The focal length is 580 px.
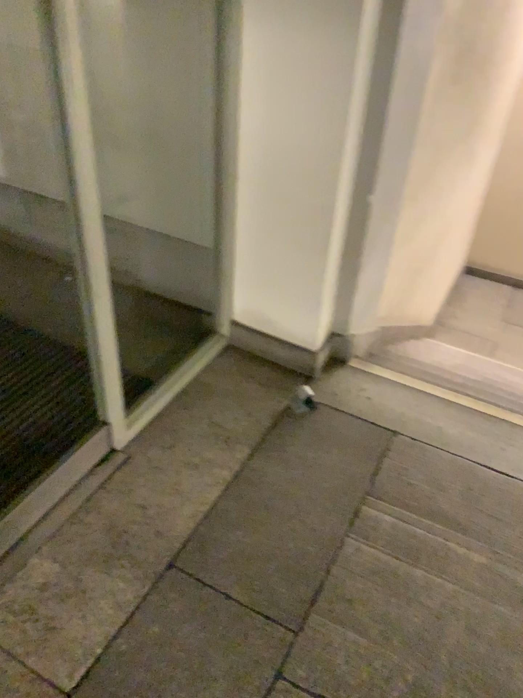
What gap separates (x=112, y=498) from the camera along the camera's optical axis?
5.36 feet

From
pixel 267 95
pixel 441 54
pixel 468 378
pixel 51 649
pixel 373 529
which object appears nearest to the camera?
pixel 51 649

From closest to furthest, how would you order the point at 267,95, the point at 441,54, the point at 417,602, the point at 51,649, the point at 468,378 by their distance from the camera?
the point at 51,649 → the point at 417,602 → the point at 267,95 → the point at 441,54 → the point at 468,378

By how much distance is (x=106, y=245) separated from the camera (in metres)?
2.56

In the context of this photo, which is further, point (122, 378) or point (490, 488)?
point (122, 378)

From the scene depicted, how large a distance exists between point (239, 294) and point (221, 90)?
2.28 ft

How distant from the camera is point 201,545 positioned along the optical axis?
1525mm

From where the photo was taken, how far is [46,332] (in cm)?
227

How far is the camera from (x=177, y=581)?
144 centimetres

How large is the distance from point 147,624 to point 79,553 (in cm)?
27

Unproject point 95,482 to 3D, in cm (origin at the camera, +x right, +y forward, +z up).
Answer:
(-47, 167, -40)

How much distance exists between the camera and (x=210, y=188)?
7.02ft

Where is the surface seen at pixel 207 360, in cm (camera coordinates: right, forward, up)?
(-20, 215, -7)

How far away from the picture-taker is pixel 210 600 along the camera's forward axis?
55.3 inches

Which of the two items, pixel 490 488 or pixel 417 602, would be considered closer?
pixel 417 602

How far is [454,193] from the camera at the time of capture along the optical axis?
3.42m

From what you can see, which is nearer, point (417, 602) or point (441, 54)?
point (417, 602)

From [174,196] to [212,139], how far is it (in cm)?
31

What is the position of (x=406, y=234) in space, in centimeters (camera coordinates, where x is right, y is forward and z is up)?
(68, 272, 50)

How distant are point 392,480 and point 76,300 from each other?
1.49 metres

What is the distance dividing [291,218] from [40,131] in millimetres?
1282

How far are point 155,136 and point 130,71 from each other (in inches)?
9.1

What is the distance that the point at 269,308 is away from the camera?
2.12 metres
